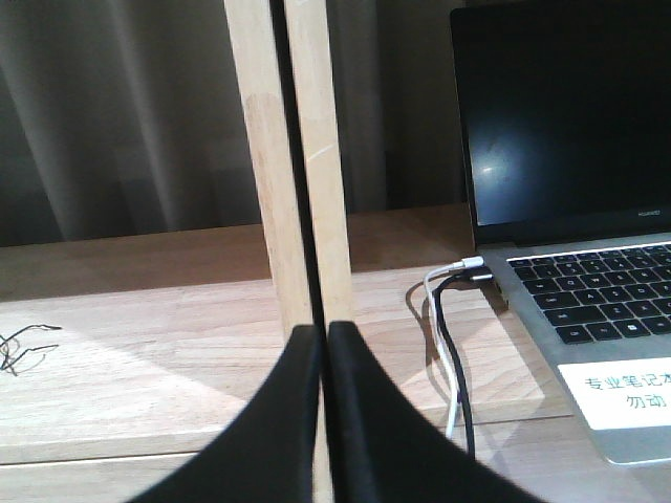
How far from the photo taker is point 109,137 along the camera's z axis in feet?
2.08

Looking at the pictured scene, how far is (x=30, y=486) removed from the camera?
0.34m

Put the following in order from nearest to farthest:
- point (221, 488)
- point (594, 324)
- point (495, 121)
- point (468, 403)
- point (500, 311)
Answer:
point (221, 488)
point (468, 403)
point (594, 324)
point (500, 311)
point (495, 121)

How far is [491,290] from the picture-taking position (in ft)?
1.40

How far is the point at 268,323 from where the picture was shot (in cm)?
41.5

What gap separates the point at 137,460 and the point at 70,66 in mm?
459

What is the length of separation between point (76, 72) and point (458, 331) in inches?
20.06

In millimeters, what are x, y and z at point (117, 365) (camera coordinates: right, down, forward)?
(-152, 100, 389)

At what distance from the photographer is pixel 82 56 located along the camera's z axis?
0.59 m

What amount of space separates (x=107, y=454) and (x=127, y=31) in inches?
17.69

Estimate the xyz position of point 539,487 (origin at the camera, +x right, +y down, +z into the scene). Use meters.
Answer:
(0.145, 0.173, 0.353)

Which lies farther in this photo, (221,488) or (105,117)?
(105,117)

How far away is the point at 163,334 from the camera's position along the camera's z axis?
41.7 cm

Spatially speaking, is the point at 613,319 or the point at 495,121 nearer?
the point at 613,319

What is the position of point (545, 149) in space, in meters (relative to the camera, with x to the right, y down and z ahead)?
(0.198, -0.072, 0.466)

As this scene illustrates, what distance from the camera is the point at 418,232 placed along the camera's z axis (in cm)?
53.8

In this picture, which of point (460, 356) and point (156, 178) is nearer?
point (460, 356)

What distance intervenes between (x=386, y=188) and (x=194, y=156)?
9.50 inches

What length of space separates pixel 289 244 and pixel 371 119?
42.9cm

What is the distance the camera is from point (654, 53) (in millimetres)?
461

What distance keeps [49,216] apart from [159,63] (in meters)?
0.25

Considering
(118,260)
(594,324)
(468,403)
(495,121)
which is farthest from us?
(118,260)

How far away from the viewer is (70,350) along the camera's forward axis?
1.353 ft
